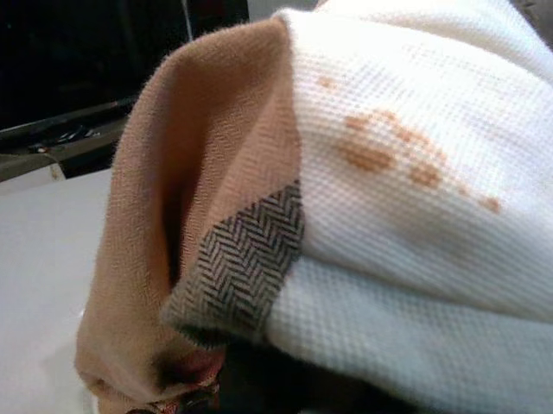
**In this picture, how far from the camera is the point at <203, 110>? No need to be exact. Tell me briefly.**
The estimated depth of the point at <203, 110> from the camera is 7 cm.

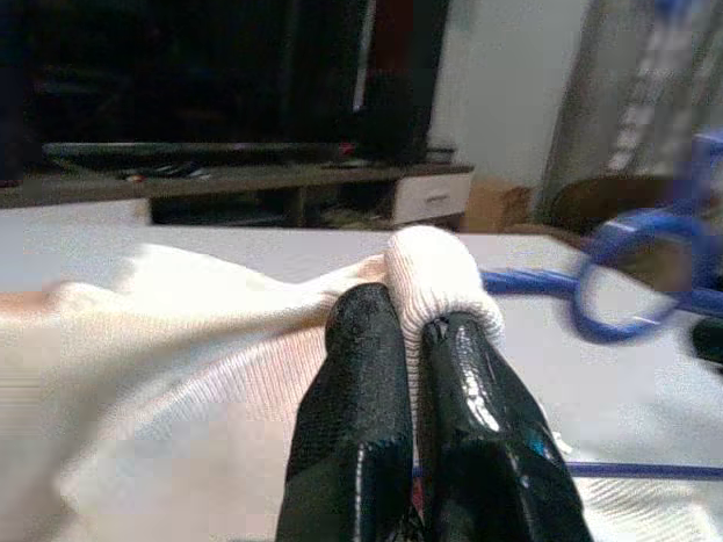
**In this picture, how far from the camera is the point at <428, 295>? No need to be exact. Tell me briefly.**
The estimated depth of the point at <428, 295> from the camera is 8 cm.

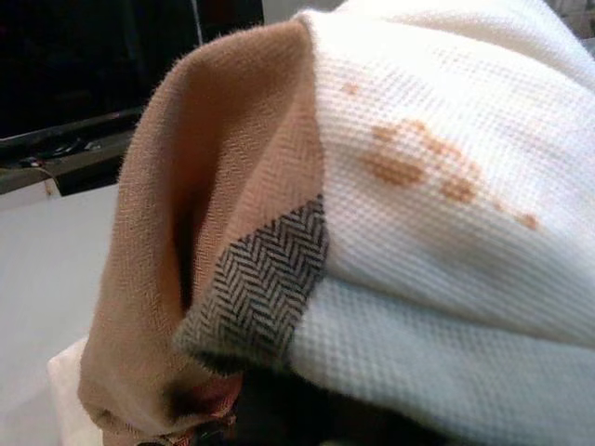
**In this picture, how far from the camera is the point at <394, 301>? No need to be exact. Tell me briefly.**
The estimated depth of the point at <394, 301> from the camera is 5 cm.

